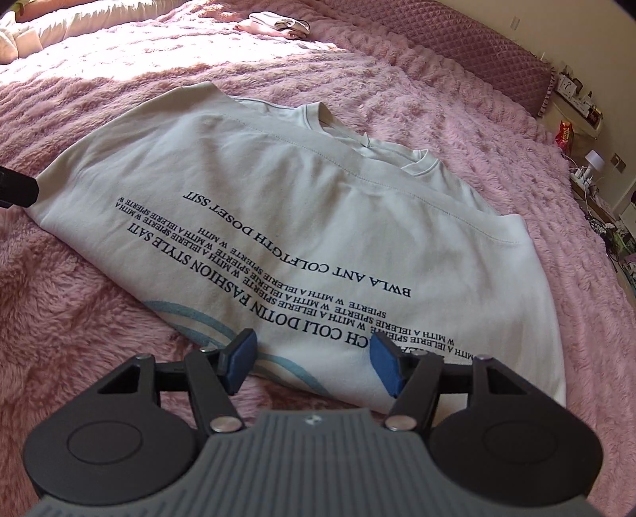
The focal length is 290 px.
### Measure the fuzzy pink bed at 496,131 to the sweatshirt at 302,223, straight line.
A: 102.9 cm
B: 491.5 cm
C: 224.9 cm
A

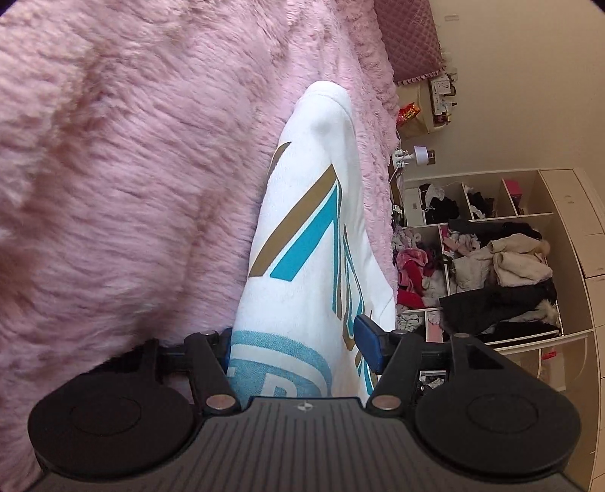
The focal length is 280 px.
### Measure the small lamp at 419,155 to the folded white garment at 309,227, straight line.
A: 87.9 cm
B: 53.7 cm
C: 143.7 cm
C

